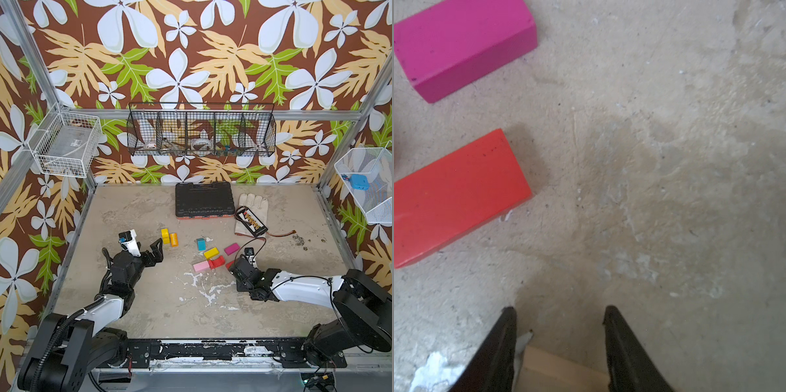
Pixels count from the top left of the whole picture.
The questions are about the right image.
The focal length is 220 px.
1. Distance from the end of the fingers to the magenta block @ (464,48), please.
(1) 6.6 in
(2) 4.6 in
(2) 4.6 in
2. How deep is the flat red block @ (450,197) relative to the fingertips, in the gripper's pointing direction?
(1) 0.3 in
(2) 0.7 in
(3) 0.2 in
(2) 0.7 in
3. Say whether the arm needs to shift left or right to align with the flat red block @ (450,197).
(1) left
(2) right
(1) left
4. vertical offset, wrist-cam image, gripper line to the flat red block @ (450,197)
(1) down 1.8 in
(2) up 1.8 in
(2) up 1.8 in
